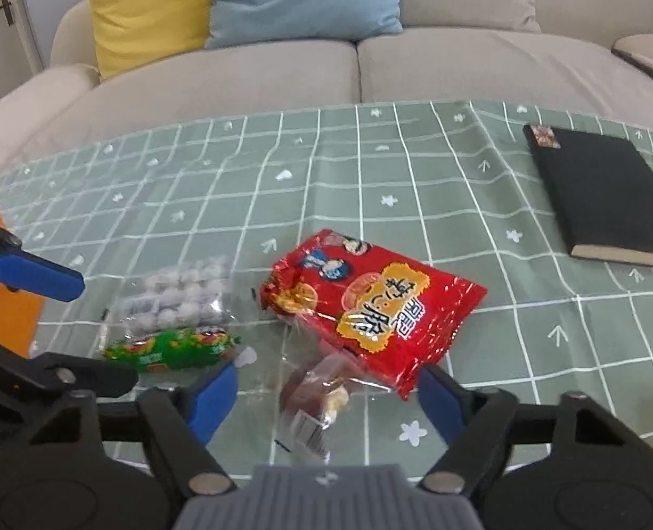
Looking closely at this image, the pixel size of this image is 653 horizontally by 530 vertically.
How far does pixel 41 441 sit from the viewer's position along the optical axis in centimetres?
6.2

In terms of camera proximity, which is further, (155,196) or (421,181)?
(155,196)

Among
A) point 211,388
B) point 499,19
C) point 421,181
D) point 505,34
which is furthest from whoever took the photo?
point 499,19

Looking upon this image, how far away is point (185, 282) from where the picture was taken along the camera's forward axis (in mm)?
259

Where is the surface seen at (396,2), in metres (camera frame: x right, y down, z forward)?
(0.144, -0.552, 0.700)

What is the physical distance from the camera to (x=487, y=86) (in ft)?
1.591

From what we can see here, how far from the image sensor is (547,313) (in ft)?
0.730

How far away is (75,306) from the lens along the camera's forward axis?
0.276 meters

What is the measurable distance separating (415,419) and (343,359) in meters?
0.051

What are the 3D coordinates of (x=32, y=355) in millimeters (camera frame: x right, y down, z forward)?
(-230, 69, 244)

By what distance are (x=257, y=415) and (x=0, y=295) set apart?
0.214 metres

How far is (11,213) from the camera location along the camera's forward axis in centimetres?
42.2

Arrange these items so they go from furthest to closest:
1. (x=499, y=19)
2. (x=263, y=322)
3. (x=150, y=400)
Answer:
(x=499, y=19) → (x=263, y=322) → (x=150, y=400)

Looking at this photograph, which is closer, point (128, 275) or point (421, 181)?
point (128, 275)

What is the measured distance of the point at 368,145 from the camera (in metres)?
0.397

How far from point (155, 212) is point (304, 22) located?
0.588 meters

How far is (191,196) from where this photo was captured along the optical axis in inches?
14.46

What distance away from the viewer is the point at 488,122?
0.407 metres

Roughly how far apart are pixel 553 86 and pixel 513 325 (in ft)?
1.495

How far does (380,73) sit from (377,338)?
1.605 ft

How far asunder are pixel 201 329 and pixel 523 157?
32.7 cm

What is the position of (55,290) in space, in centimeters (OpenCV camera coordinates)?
(-13.0, 1.1, 15.9)

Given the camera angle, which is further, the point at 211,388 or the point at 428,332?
the point at 428,332
